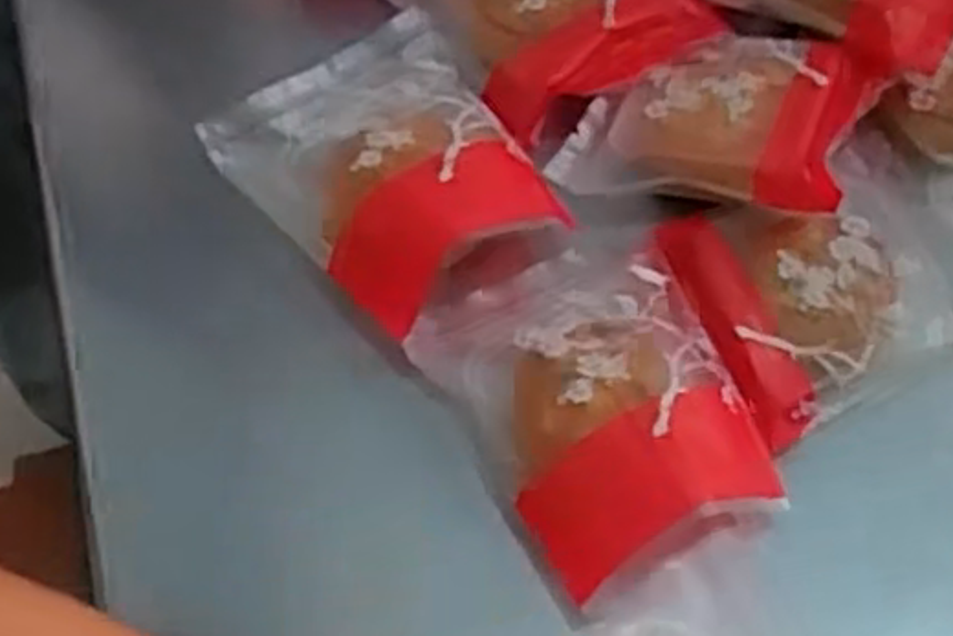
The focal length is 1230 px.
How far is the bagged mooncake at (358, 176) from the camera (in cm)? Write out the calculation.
Endpoints: (235, 104), (407, 338)
Real size: about 11.6 cm
Size in the image = sqrt((407 - 235)^2 + (338 - 104)^2) = 290 px
Distance from the camera = focal length * real size / size in the image = 1230 * 11.6 / 290 = 49.2 cm
